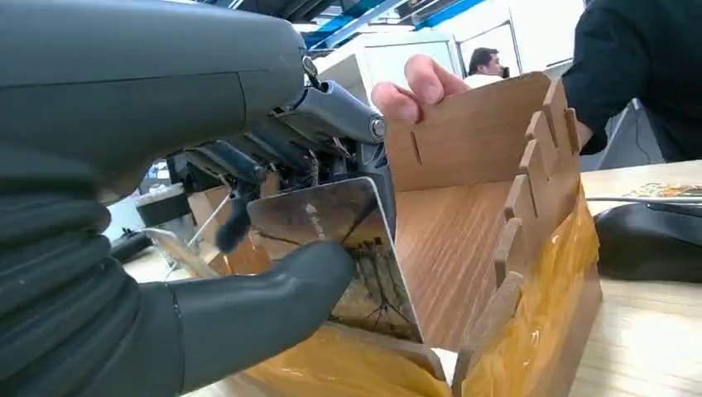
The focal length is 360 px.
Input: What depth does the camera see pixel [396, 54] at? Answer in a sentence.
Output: The camera depth at pixel [396, 54] is 50.9cm.
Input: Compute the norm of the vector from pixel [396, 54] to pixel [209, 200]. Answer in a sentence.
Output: The 3D distance between pixel [396, 54] and pixel [209, 200] comes to 47.7cm.
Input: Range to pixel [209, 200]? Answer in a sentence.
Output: Pixel [209, 200] appears at a camera distance of 74.5cm.
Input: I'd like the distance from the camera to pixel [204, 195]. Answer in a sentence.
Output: The camera depth at pixel [204, 195] is 74.4cm.
